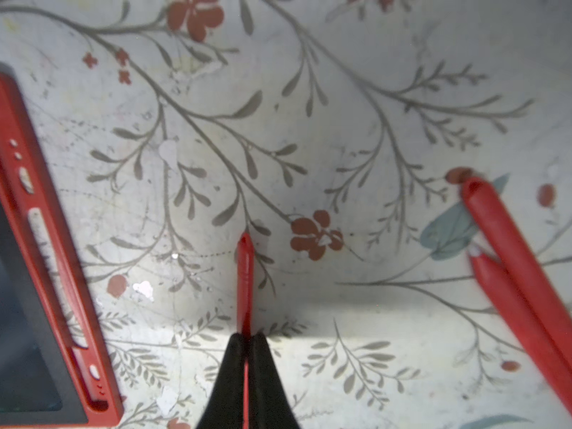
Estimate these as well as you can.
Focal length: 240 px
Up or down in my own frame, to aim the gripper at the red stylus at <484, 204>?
up
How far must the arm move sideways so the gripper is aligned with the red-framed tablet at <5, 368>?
left by 10.9 cm
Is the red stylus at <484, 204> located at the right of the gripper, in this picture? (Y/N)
Y
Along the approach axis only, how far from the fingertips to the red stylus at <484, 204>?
0.8 cm
